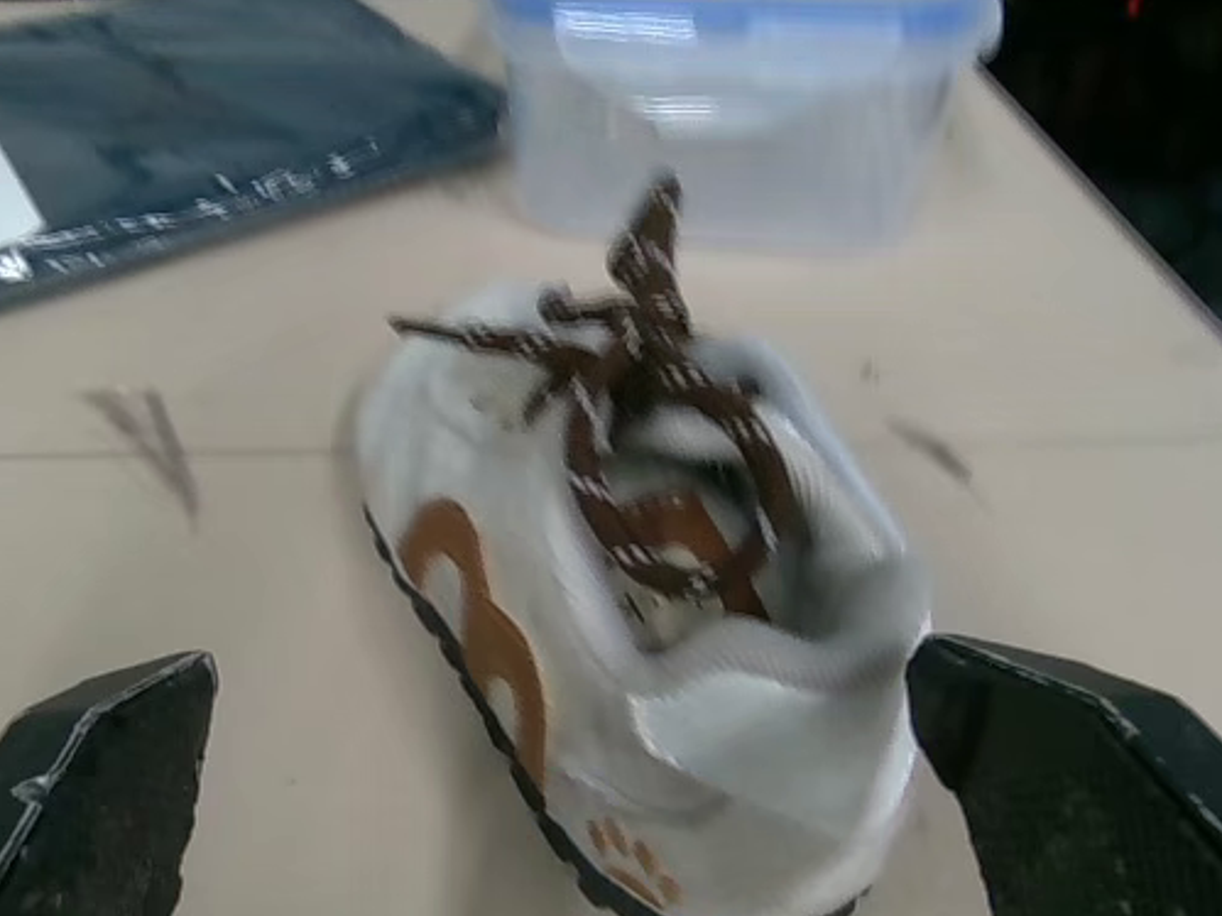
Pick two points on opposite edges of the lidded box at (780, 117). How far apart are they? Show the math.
Physical size ≈ 13.0 cm
Opposite edges: (510, 117), (941, 117)
Apparent size = 941 - 510 = 431 px
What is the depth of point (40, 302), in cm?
29.2
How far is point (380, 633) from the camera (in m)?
0.19
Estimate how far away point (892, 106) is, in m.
0.27
